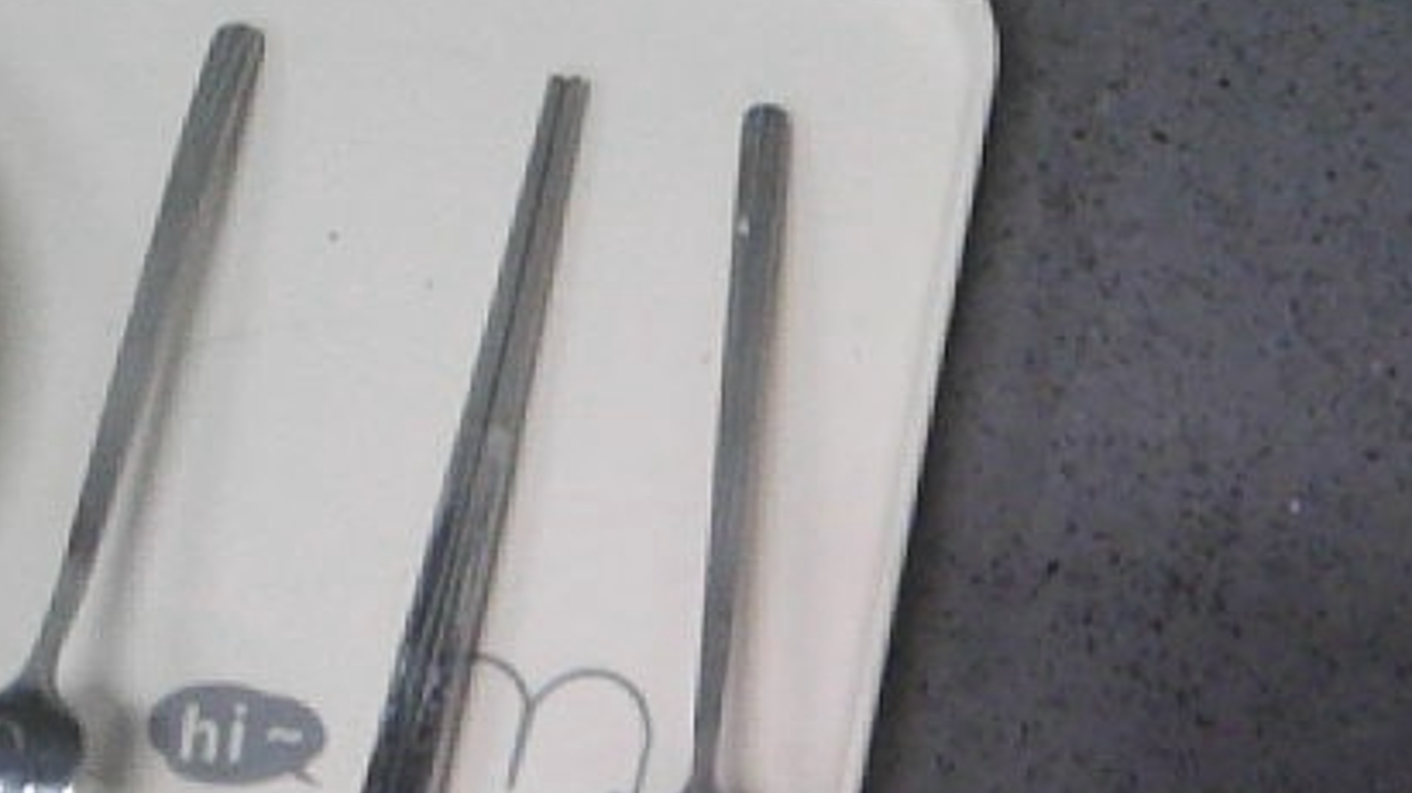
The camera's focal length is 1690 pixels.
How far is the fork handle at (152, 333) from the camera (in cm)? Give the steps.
Actual size ≈ 13.7 cm
Endpoints: (48, 689), (244, 24)
Apparent size = √((244 − 48)² + (689 − 24)²) = 693 px
Depth = focal length × actual size ÷ apparent size = 1690 × 13.7 ÷ 693 = 33.4 cm
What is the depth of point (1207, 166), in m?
0.330
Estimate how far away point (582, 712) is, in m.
0.304
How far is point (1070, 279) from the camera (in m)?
0.324
